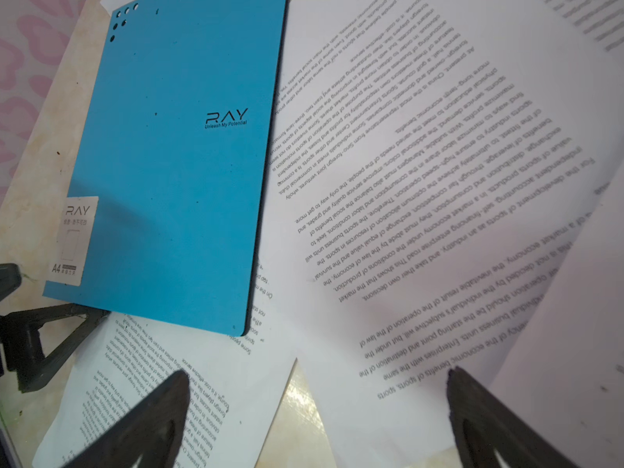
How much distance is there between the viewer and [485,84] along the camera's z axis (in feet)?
0.47

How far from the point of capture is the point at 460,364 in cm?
12.7

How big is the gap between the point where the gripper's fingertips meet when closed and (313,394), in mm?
70

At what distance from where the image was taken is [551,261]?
0.389 ft

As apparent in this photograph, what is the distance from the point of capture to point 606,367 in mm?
105

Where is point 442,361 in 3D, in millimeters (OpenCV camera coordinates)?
(66, 60, 130)

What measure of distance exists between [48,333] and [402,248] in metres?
0.37

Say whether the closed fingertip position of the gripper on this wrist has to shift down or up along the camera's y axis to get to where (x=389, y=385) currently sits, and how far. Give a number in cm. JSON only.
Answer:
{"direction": "down", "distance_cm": 2.5}

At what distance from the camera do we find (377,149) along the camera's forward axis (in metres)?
0.16

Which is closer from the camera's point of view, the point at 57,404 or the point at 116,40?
the point at 57,404

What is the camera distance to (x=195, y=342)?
19.7cm

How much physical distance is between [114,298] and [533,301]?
0.30 metres

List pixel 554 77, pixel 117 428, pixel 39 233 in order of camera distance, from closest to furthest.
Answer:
pixel 117 428 → pixel 554 77 → pixel 39 233

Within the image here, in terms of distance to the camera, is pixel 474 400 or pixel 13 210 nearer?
pixel 474 400

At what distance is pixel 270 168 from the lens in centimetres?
19.4

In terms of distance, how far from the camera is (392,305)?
0.14 metres

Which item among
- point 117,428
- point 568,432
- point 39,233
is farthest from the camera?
point 39,233

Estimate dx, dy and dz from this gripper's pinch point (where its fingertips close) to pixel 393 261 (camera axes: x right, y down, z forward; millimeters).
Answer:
(46, -36, 54)

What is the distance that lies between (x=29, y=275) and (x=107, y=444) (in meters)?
0.40

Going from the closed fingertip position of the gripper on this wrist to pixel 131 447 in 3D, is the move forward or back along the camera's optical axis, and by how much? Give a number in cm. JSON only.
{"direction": "back", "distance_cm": 2.8}

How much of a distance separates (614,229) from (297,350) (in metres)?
0.16

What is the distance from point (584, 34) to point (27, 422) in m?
0.53

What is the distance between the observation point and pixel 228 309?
18.5 centimetres

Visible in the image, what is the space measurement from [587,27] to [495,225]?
0.10 m

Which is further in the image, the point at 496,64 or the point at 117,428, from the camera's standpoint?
the point at 496,64

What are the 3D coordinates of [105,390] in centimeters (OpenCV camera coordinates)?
(-18.0, 12.8, 23.1)

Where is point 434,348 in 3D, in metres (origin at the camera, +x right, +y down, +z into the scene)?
(0.063, 0.055, 0.133)
